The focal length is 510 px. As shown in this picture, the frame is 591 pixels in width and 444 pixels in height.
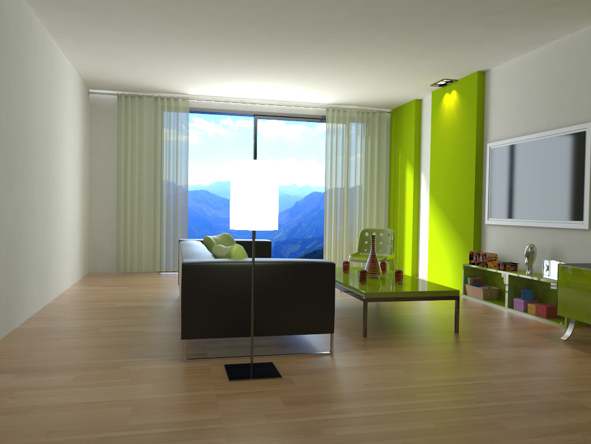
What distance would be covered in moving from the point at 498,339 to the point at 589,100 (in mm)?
2291

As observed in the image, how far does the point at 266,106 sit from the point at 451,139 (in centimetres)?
291

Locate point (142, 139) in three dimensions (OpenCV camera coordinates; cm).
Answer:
(-221, -120, 742)

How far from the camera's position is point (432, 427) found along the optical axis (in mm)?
2301

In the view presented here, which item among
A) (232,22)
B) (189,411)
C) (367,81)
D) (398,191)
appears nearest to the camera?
(189,411)

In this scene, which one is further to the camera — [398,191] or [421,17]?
[398,191]

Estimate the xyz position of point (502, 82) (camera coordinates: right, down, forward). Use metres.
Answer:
(2.31, -1.56, 5.72)

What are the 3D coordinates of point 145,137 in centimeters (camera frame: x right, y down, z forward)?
(-218, -122, 742)

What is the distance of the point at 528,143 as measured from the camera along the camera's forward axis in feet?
17.2

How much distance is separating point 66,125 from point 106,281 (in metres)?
2.03

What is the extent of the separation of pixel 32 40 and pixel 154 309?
2604 millimetres

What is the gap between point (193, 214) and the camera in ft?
45.2

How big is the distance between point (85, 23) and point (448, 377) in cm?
427

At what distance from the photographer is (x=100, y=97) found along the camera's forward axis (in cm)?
741

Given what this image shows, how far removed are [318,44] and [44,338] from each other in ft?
11.9

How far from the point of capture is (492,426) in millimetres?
2317

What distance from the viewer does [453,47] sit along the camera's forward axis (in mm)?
5169

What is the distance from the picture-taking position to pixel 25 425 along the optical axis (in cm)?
225

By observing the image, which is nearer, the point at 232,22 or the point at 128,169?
the point at 232,22

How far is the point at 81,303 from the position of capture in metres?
5.08

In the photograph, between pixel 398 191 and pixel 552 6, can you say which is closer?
pixel 552 6

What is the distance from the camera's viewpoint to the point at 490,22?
4.49 metres

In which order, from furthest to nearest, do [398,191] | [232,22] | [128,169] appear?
1. [398,191]
2. [128,169]
3. [232,22]
